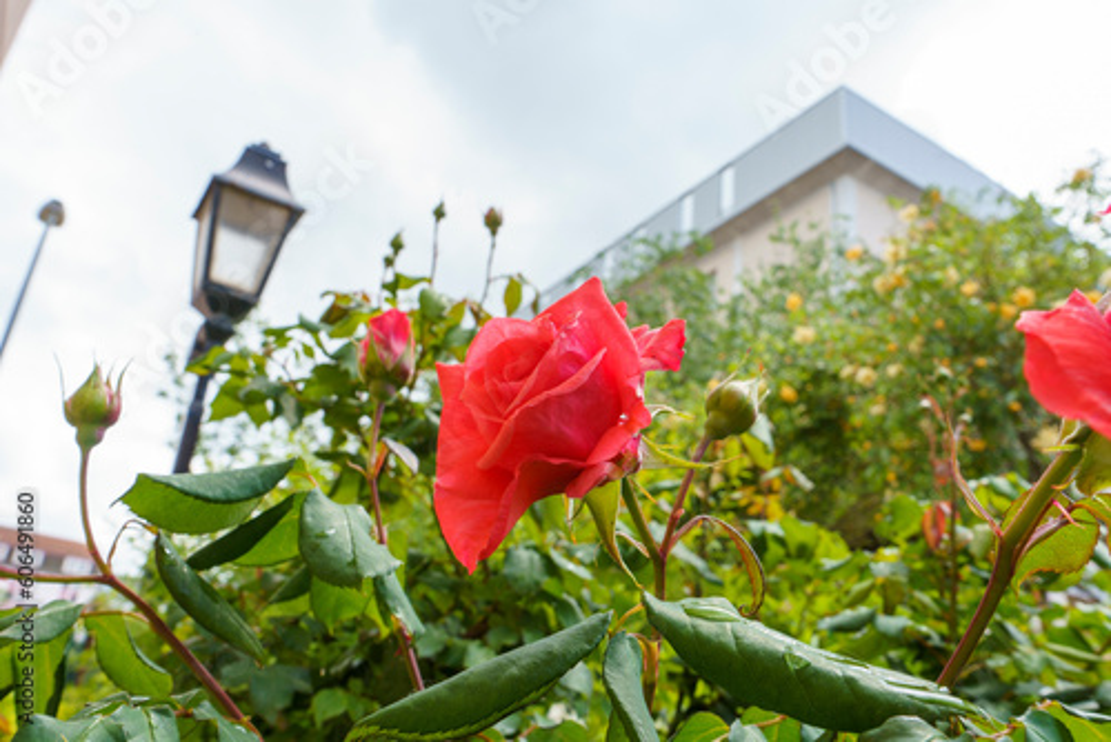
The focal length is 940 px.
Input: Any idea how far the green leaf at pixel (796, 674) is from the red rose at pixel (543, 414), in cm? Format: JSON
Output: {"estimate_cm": 8.1}
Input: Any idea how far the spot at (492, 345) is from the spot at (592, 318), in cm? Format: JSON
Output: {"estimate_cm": 2.6}
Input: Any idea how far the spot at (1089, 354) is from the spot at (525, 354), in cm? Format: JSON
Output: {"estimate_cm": 12.4}
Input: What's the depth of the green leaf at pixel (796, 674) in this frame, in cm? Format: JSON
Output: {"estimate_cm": 20.6}
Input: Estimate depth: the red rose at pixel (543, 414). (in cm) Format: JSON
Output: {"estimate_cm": 22.0}
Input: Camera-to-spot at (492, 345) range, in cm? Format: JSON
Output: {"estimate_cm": 23.2}
